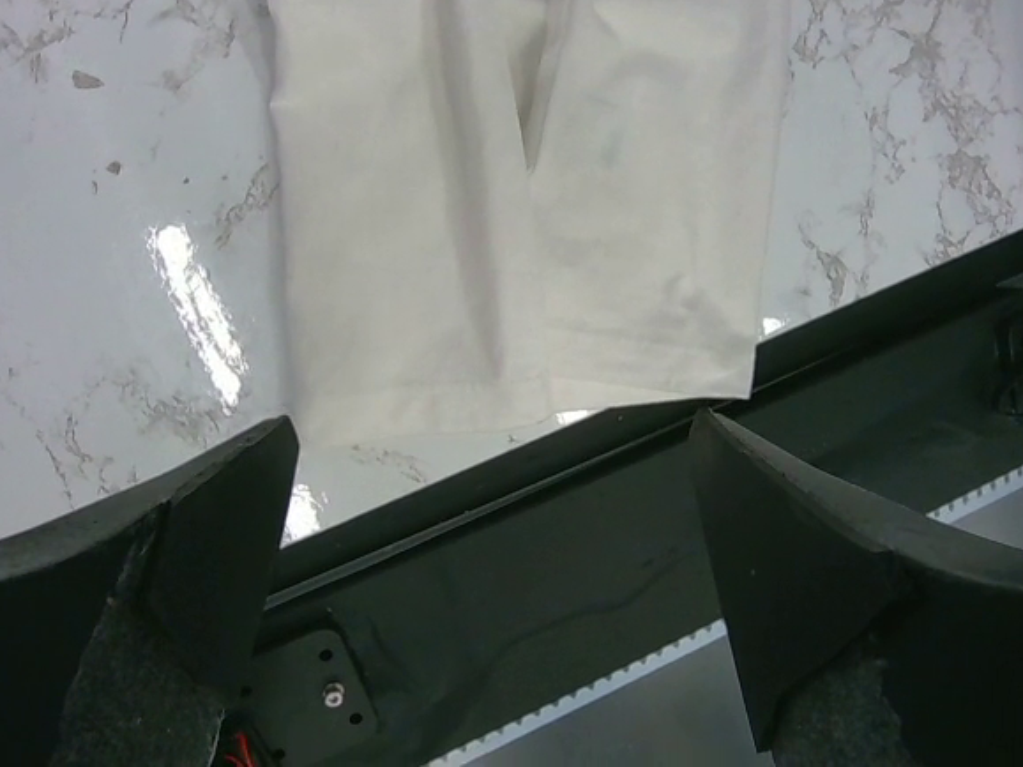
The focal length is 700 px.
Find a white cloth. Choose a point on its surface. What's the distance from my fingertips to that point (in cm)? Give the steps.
Where the fingertips would meet: pixel (489, 432), depth ≈ 14.9 cm
White cloth: pixel (529, 158), depth ≈ 32.1 cm
Forward = object depth - fingertip depth = 32.1 - 14.9 = 17.2 cm
Right of the fingertips ≈ 1.6 cm
Down from the fingertips ≈ -10.6 cm
Total distance = √(forward² + right² + down²) = √(17.2² + 1.6² + (-10.6)²) = 20.3 cm
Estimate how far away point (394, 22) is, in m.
0.293
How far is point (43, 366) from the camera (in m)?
0.286
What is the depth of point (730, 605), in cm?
12.4
